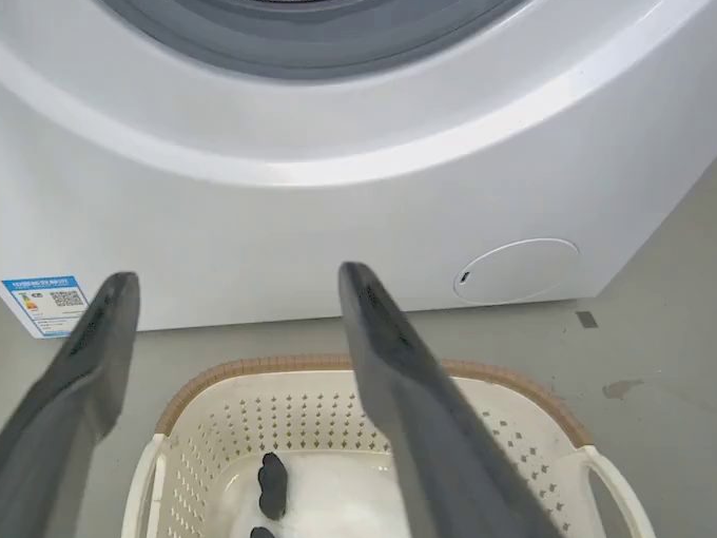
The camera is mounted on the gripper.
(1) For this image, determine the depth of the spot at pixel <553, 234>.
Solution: 50.6 cm
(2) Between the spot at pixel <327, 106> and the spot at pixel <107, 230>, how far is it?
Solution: 20.1 cm
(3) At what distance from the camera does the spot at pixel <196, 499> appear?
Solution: 41.2 cm
